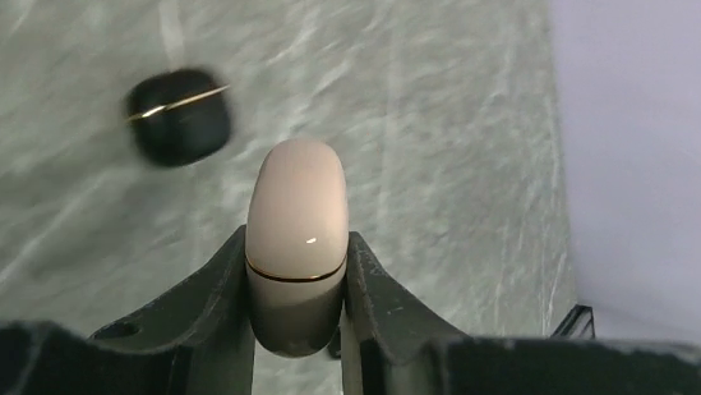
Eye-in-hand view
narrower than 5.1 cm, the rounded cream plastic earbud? yes
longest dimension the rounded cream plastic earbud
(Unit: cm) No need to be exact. I'd guess 5 cm.
